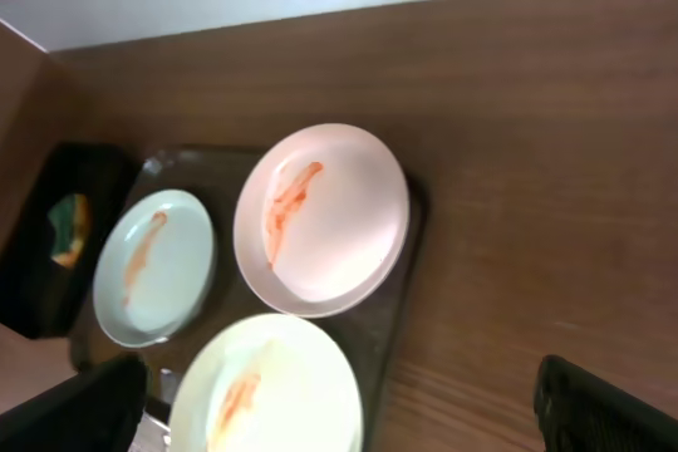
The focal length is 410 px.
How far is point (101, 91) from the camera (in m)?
0.717
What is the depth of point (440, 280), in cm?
34.5
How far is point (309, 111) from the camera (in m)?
0.478
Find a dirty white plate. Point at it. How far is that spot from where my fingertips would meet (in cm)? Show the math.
Where the fingertips would meet: at (337, 374), depth ≈ 9.5 cm
Dirty white plate: at (320, 226), depth ≈ 40.2 cm
Ahead = object depth − fingertip depth = 40.2 − 9.5 = 30.7 cm
Right of the fingertips ≈ -1.7 cm
Down from the fingertips ≈ -3.3 cm
Total distance = √(ahead² + right² + down²) = √(30.7² + (-1.7)² + (-3.3)²) = 30.9 cm
